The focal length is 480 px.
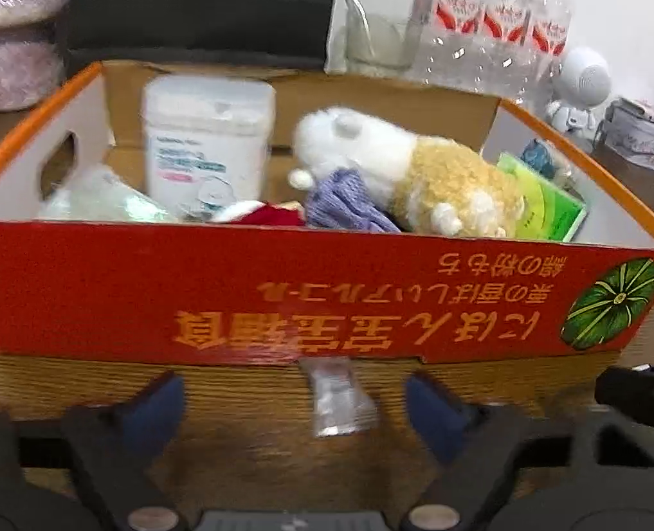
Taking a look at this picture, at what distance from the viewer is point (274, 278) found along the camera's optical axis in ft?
0.539

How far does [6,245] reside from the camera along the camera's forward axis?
5.46 inches

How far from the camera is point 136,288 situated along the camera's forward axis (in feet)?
0.522

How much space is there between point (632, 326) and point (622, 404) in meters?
0.089

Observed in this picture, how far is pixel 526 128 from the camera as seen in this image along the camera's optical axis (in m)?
0.344

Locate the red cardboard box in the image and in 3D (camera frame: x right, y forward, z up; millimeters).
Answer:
(233, 293), at (-33, 167, -10)

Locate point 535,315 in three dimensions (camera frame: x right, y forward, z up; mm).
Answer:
(94, 200, -22)

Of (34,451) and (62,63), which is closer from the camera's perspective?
(34,451)

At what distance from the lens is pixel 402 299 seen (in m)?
0.180

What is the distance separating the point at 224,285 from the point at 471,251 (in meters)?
0.089

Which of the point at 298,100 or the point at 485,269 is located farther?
the point at 298,100

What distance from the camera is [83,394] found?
169 millimetres

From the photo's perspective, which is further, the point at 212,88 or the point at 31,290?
the point at 212,88

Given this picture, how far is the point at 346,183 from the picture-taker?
238mm

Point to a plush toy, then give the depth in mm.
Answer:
[420, 171], 240 mm

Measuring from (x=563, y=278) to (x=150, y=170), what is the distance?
0.690 ft

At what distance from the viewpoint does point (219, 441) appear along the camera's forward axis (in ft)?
0.542

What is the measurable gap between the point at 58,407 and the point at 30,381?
0.020 meters

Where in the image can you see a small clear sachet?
[333, 396]

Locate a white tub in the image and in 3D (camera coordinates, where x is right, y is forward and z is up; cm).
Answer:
(204, 145), at (-6.1, 23.0, 6.0)

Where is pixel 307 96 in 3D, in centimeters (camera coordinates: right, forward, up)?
(-1.4, 35.0, 12.9)
